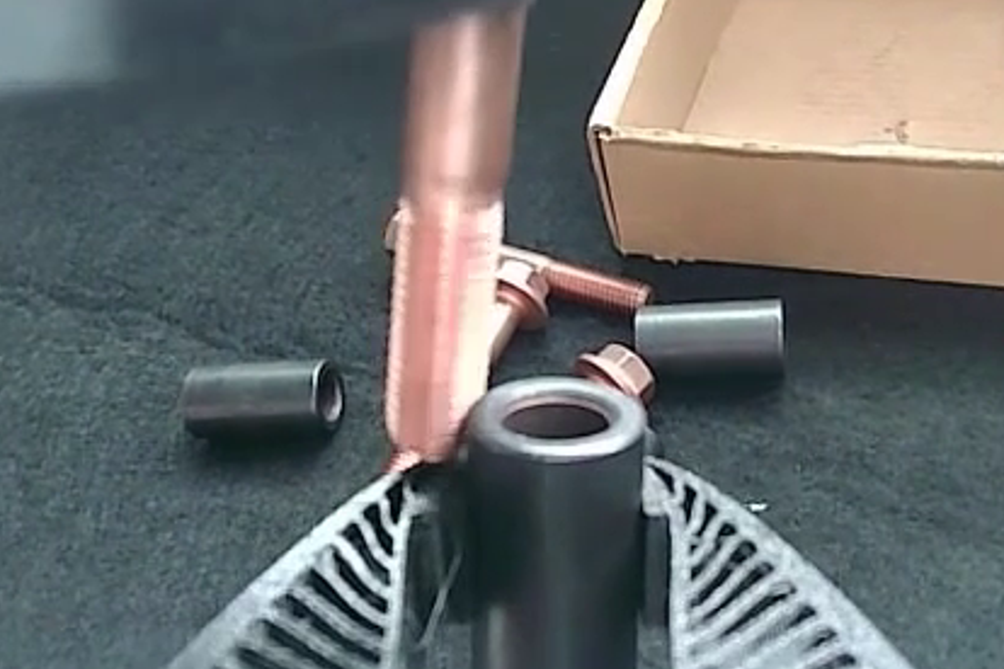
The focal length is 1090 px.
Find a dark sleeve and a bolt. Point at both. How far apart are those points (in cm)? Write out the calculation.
Dark sleeve: pixel (554, 573), depth ≈ 11.7 cm
Bolt: pixel (461, 197), depth ≈ 11.1 cm
Gap in the image plane ≈ 4.1 cm
Depth gap = 11.7 - 11.1 = 0.6 cm
Total distance = √(gap in the image plane² + depth gap²) = √(4.1² + 0.6²) = 4.1 cm
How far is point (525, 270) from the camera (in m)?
0.285
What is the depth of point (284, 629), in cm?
9.7
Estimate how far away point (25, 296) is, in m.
0.332
